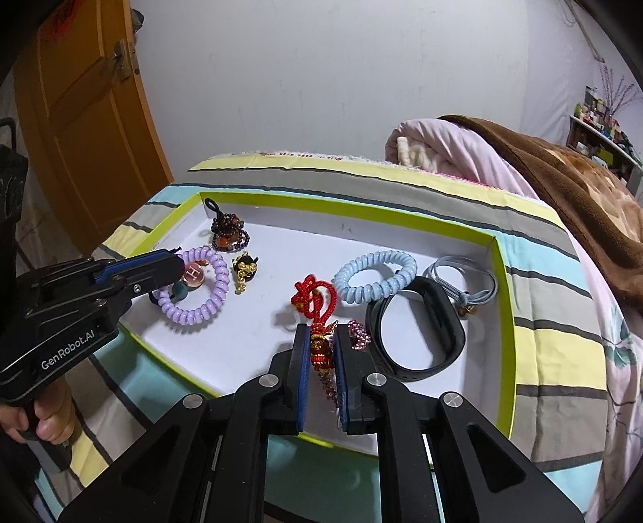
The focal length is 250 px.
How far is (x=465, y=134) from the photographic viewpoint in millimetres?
395

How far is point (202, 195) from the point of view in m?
0.231

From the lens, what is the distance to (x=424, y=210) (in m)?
0.224

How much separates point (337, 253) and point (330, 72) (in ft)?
3.660

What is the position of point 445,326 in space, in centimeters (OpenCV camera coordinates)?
(7.1, 3.2, 12.5)

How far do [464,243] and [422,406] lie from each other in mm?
136

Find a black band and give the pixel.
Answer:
(418,334)

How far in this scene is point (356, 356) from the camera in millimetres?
91

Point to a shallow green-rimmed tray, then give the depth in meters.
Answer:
(502, 322), 0.111 meters

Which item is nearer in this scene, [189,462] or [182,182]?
[189,462]

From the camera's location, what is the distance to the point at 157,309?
0.167m

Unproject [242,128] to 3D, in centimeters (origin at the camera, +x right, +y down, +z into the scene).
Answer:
(-37.6, -69.7, 103.3)

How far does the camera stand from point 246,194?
214 millimetres

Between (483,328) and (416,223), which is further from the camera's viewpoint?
(416,223)

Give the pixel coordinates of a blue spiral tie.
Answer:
(373, 277)

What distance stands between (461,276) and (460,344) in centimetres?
6.6

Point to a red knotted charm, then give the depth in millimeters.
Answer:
[315,299], 132 millimeters

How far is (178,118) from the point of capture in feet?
3.049

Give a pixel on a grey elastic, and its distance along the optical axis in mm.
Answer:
(462,281), 159 mm

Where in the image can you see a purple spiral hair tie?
(193, 314)

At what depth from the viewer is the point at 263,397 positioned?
6.8 centimetres

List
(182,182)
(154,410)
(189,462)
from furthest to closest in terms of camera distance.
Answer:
(182,182)
(154,410)
(189,462)

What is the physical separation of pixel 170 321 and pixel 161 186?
94.7 centimetres
